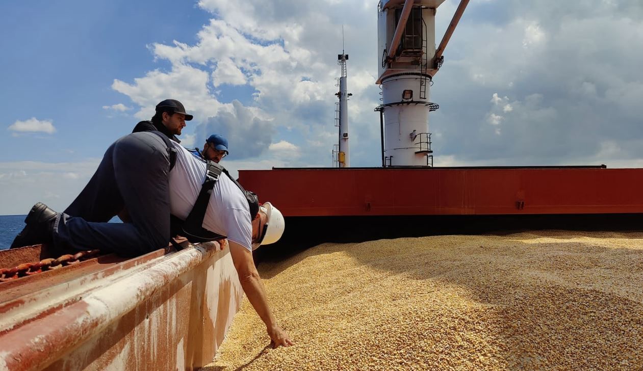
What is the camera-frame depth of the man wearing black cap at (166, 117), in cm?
235.2
